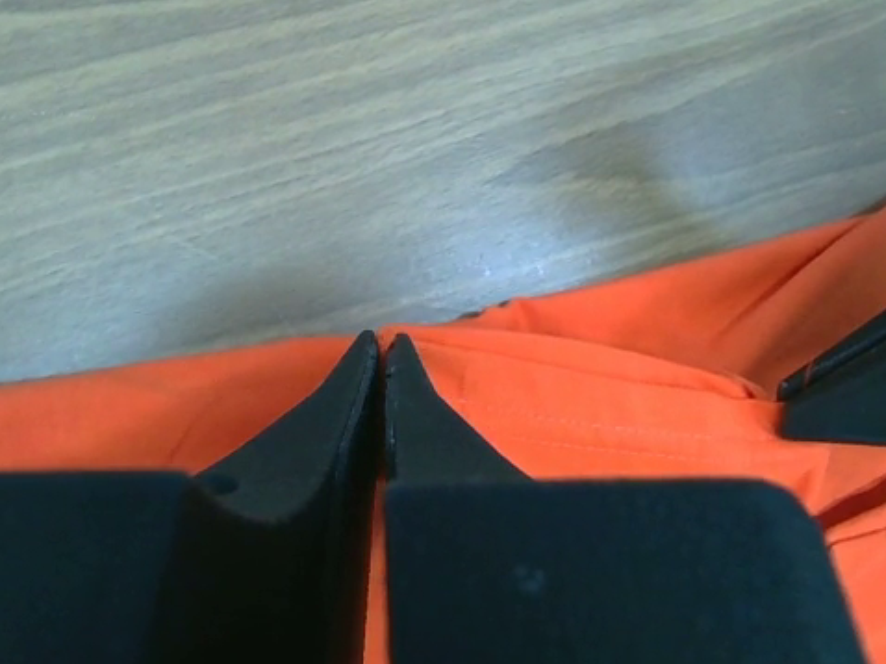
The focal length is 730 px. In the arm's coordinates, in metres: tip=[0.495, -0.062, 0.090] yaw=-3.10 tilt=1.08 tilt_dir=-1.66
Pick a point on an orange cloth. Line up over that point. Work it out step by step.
Orange cloth: at (640, 377)
Spot straight below the gripper: (337, 363)
Gap right in the picture: about 0.077 m
Gap up in the picture: about -0.005 m
Picture right, in the arm's axes = (cos(yaw), sin(yaw)) = (cos(-3.10), sin(-3.10)) = (-0.999, -0.042)
Picture up, in the arm's axes = (-sin(yaw), cos(yaw)) = (0.042, -0.999)
Move = gap right * picture right + gap up * picture up = 0.077 * (-0.999, -0.042) + (-0.005) * (0.042, -0.999) = (-0.077, 0.002) m
New position = tip + move = (0.495, -0.062) + (-0.077, 0.002) = (0.418, -0.060) m
Length of the move = sqrt((-0.077)^2 + 0.002^2) = 0.077 m
Lined up to begin with (within 0.02 m)? 0.077 >= 0.02, so no
